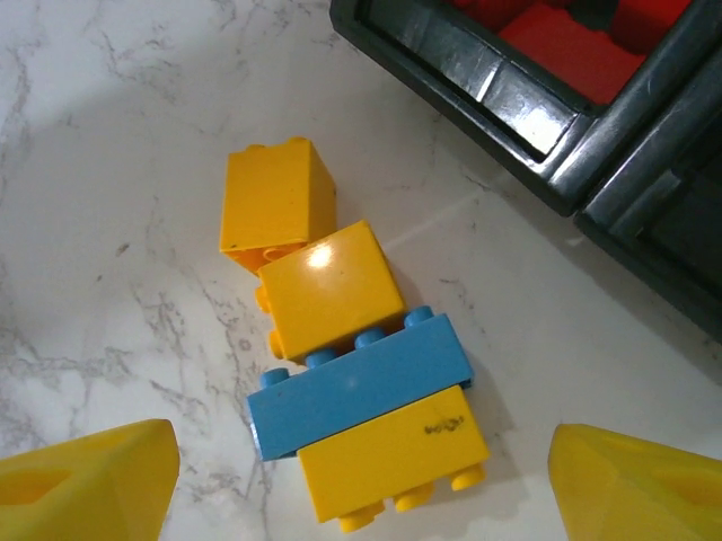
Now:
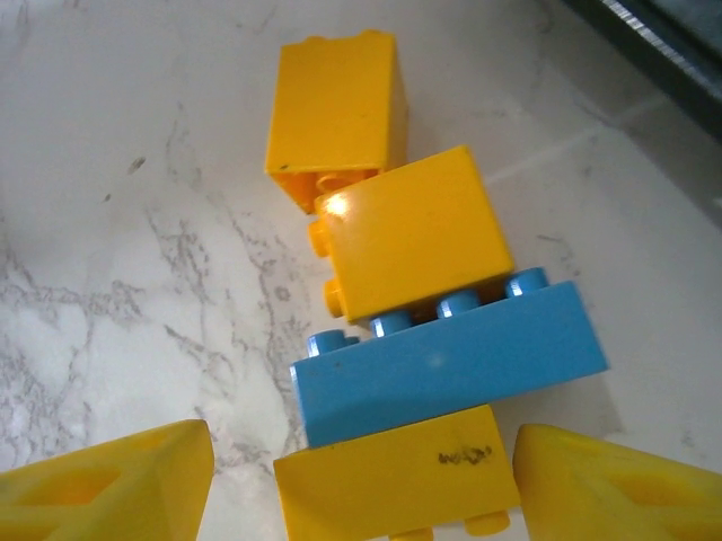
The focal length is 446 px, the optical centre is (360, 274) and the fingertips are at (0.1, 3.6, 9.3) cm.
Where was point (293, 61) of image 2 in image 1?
[238, 165]
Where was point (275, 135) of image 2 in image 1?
[226, 223]
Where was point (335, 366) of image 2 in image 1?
[278, 396]
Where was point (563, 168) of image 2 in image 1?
[456, 225]
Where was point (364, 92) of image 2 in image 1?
[291, 186]
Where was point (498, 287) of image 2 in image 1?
[397, 323]
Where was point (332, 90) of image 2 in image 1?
[267, 185]
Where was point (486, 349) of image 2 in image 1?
[386, 371]
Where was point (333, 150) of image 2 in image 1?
[270, 230]
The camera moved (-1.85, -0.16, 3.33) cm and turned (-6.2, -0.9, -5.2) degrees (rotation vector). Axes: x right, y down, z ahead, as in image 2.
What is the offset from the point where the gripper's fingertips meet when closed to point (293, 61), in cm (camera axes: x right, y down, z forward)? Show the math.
Same point in image 1: (238, 165)
Lens distortion: small
Corrected for the turn = (238, 165) rotated by (6.2, 0.9, 5.2) degrees = (254, 102)
Parallax in y = 102 - 61 = 41 px
Pixels from centre = 102 - 274 = -172 px
Depth = (focal length · move down - pixels from centre · move ahead) / parallax = (446 · (-0.16) - (-172) · 3.33) / 41 = (-71.36 - (-572.76)) / 41 = 501.4 / 41 = 12.2 cm
Right of the camera = (x - centre x) · depth / focal length = (293 - 360) · 12.2 / 446 = -1.8 cm
Down from the camera = (y - centre y) · depth / focal length = (61 - 274) · 12.2 / 446 = -5.8 cm
Offset = (right, down, depth) - fingertips = (-1.8, -5.8, 12.2) - (0.1, 3.6, 9.3) = (-1.9, -9.4, 2.9) cm
Between the fingers? no
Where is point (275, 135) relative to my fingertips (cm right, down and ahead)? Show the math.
Same point in image 1: (226, 223)
Lens distortion: small
Corrected for the turn = (226, 223) rotated by (6.2, 0.9, 5.2) degrees = (238, 162)
Parallax in x = 238 - 275 = -37 px
Pixels from centre = 238 - 360 = -122 px
Depth = (focal length · move right - pixels from centre · move ahead) / parallax = (446 · (-1.85) - (-122) · 3.33) / (-37) = (-825.1 - (-406.26)) / (-37) = -418.84 / (-37) = 11.3 cm
Right of the camera = (x - centre x) · depth / focal length = (275 - 360) · 11.3 / 446 = -2.2 cm
Down from the camera = (y - centre y) · depth / focal length = (135 - 274) · 11.3 / 446 = -3.5 cm
Offset = (right, down, depth) - fingertips = (-2.2, -3.5, 11.3) - (0.1, 3.6, 9.3) = (-2.3, -7.1, 2.0) cm
Between the fingers? no
